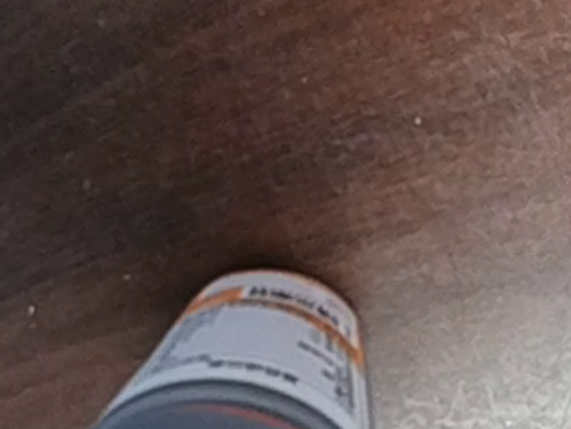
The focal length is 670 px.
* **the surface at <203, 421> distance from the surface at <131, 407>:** 1.5 centimetres.
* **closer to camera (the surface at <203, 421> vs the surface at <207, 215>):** The surface at <203, 421>.
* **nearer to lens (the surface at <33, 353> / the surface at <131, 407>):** The surface at <131, 407>.
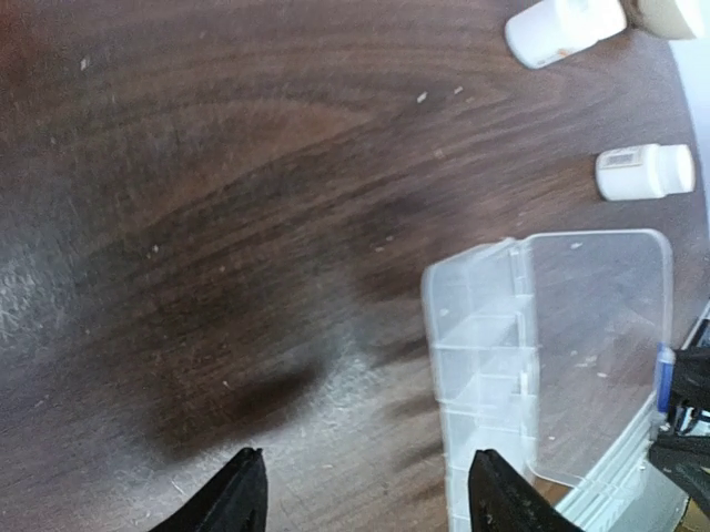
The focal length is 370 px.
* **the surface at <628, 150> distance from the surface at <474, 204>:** 12.6 centimetres.
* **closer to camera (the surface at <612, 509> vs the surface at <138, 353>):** The surface at <138, 353>.
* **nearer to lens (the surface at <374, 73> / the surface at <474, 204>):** The surface at <374, 73>.
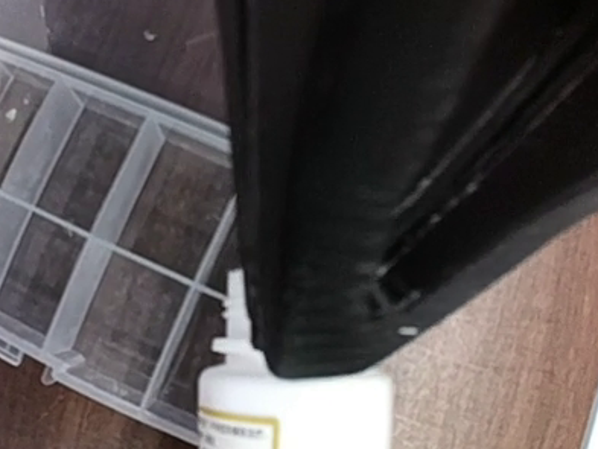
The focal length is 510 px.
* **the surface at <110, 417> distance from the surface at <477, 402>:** 9.6 centimetres.
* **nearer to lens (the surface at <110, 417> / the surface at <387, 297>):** The surface at <387, 297>.
